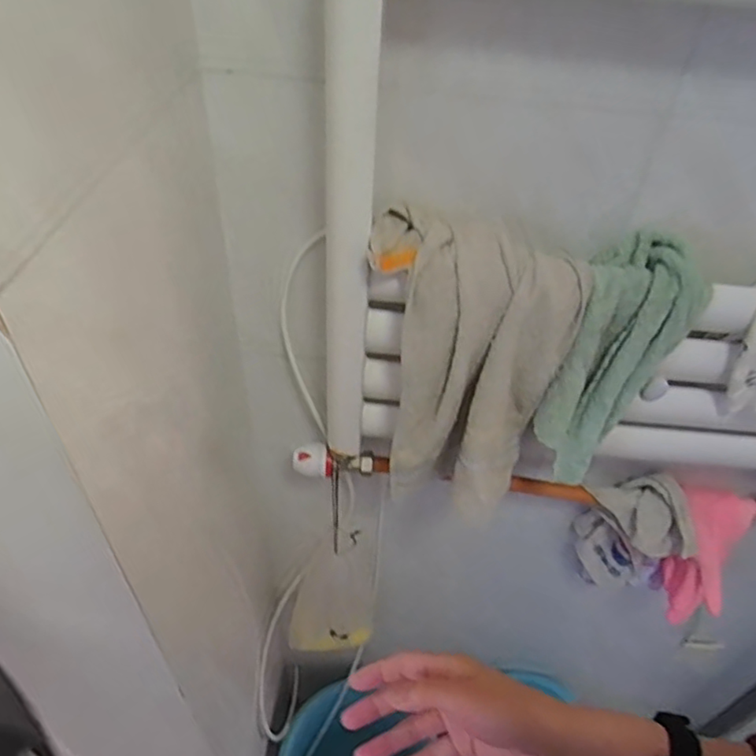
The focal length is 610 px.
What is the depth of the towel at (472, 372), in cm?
59.8
